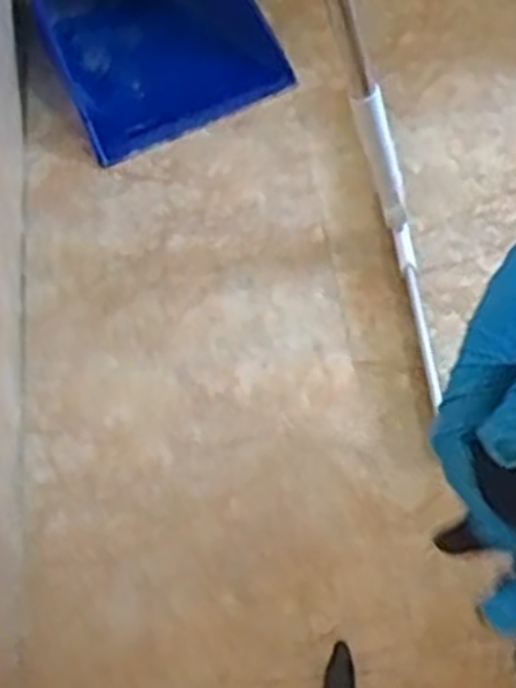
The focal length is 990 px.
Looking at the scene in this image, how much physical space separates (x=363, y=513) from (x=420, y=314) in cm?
20.1

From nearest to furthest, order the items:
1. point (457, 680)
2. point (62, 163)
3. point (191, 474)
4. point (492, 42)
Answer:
point (457, 680) → point (191, 474) → point (62, 163) → point (492, 42)

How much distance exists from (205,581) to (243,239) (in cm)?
35.3

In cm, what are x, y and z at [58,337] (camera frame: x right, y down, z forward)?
(-18.1, -0.5, 89.9)

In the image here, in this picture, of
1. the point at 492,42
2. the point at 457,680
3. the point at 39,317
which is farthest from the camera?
the point at 492,42

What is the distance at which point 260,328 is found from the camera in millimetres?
912

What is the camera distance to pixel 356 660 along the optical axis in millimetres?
725

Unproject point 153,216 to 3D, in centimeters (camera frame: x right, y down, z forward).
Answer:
(-10.4, -12.7, 98.8)

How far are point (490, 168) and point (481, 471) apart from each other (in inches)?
29.44

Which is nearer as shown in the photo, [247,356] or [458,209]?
[247,356]

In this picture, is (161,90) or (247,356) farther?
(161,90)

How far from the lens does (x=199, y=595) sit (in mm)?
755

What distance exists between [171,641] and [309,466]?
19.1 cm

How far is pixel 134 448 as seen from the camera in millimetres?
827

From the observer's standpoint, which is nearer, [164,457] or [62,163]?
[164,457]

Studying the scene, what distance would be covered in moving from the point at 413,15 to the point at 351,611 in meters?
0.73

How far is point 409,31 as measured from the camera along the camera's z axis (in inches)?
45.42

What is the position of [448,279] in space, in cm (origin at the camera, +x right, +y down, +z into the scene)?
(18.6, -6.2, 96.4)

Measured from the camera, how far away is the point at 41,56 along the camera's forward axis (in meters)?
1.07

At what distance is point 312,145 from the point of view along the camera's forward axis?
1.05 meters

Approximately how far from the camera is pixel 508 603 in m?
0.37

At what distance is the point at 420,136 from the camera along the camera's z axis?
1069 mm

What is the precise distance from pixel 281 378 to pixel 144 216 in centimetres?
23.2
